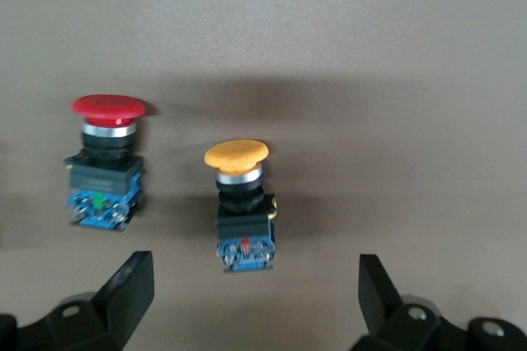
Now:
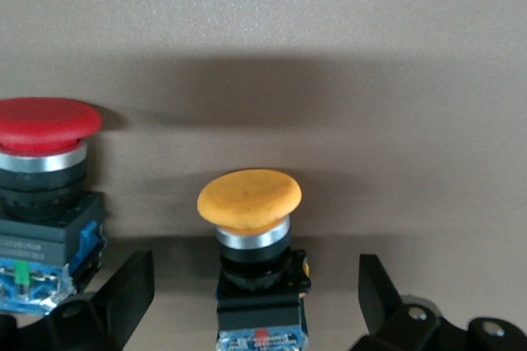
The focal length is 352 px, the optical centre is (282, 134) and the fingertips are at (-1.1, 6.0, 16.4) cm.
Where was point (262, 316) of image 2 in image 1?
[245, 229]
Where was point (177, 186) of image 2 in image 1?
[190, 152]
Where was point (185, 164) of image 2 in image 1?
[196, 137]
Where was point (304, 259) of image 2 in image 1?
[273, 198]
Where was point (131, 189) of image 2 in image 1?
[160, 154]
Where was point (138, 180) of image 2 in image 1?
[165, 148]
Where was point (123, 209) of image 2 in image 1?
[155, 168]
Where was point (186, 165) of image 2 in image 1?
[196, 138]
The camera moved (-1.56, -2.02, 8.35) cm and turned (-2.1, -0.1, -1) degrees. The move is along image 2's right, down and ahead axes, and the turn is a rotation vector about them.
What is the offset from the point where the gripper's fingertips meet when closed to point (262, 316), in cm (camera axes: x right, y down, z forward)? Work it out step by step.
Same point in image 1: (245, 229)
Lens distortion: small
Without the rotation = (245, 229) rotated by (2.1, 0.1, 1) degrees = (244, 215)
Parallax in y = 215 - 316 = -101 px
Pixels from centre = 215 - 134 = 81 px
Depth = (focal length · move down - pixels from centre · move ahead) / parallax = (352 · (-2.02) - 81 · 8.35) / (-101) = (-711.04 - 676.35) / (-101) = -1387.39 / (-101) = 13.7 cm
Right of the camera = (x - centre x) · depth / focal length = (262 - 282) · 13.7 / 352 = -0.8 cm
Down from the camera = (y - centre y) · depth / focal length = (316 - 134) · 13.7 / 352 = 7.1 cm
Offset = (right, down, depth) - fingertips = (-0.8, 7.1, 13.7) - (-1.1, 6.0, 16.4) = (0.3, 1.1, -2.7) cm
Between the fingers? maybe
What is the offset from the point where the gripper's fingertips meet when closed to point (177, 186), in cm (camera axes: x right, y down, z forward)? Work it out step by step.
Same point in image 1: (190, 152)
Lens distortion: small
Without the rotation = (190, 152) rotated by (2.1, 0.1, 1) degrees = (191, 137)
Parallax in y = 137 - 186 = -49 px
Pixels from centre = 137 - 134 = 3 px
Depth = (focal length · move down - pixels from centre · move ahead) / parallax = (352 · (-2.02) - 3 · 8.35) / (-49) = (-711.04 - 25.05) / (-49) = -736.09 / (-49) = 15.0 cm
Right of the camera = (x - centre x) · depth / focal length = (177 - 282) · 15.0 / 352 = -4.5 cm
Down from the camera = (y - centre y) · depth / focal length = (186 - 134) · 15.0 / 352 = 2.2 cm
Offset = (right, down, depth) - fingertips = (-4.5, 2.2, 15.0) - (-1.1, 6.0, 16.4) = (-3.4, -3.8, -1.4) cm
Between the fingers? no
